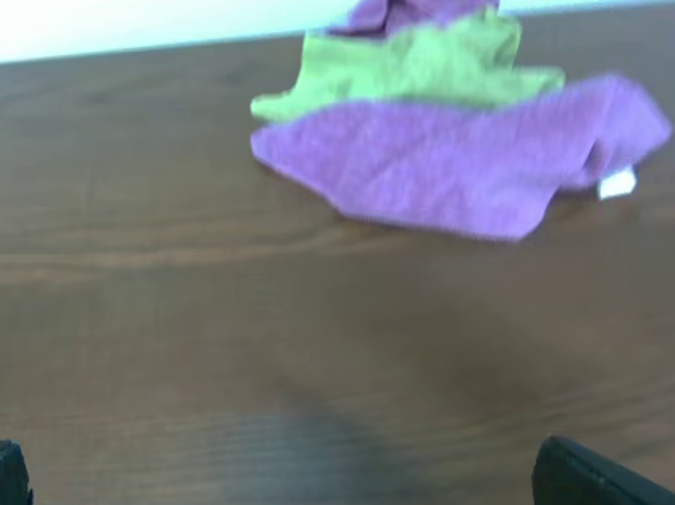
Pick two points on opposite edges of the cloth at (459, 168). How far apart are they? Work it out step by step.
Actual size: about 24.1 cm
Opposite edges: (306, 184), (656, 148)
Apparent size = sqrt((656 - 306)^2 + (184 - 148)^2) = 352 px
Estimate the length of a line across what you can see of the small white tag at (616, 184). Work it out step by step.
Actual size: about 2.9 cm
Opposite edges: (597, 191), (636, 178)
Apparent size = sqrt((636 - 597)^2 + (191 - 178)^2) = 41 px
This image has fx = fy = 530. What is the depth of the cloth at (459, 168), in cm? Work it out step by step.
Distance = focal length * actual size / apparent size = 530 * 24.1 / 352 = 36.3 cm
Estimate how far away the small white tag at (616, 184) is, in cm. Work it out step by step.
Distance = focal length * actual size / apparent size = 530 * 2.9 / 41 = 37.5 cm
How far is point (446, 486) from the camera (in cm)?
24.9
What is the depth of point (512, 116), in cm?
32.9
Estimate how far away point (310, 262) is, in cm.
35.0
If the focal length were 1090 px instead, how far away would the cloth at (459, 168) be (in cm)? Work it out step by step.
Distance = focal length * actual size / apparent size = 1090 * 24.1 / 352 = 74.6 cm
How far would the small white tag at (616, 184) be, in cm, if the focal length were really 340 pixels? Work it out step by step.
Distance = focal length * actual size / apparent size = 340 * 2.9 / 41 = 24.0 cm
